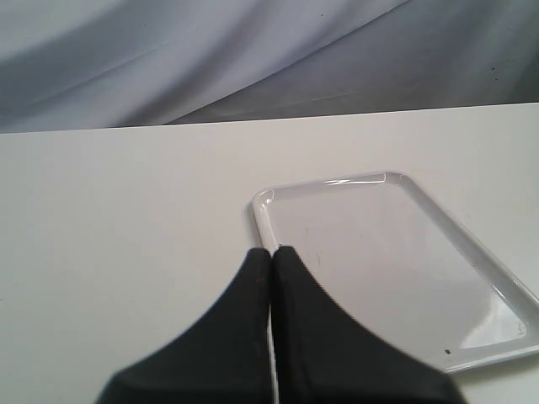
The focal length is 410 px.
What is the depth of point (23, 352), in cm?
31.6
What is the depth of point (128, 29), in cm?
67.6
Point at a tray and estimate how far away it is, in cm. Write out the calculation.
Position in the image: (392, 257)
Edges: (301, 183), (518, 356)
Span in pixels = sqrt((518 - 301)^2 + (356 - 183)^2) = 278 px
Physical span: about 26.3 cm
Distance = focal length * physical span / span in pixels = 410 * 26.3 / 278 = 38.8 cm
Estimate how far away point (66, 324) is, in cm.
33.6
